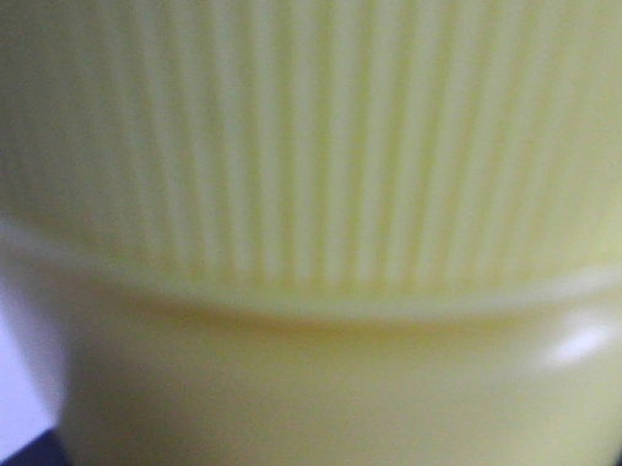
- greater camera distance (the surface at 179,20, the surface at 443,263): surface at 443,263
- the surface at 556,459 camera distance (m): 0.07
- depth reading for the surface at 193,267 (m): 0.13
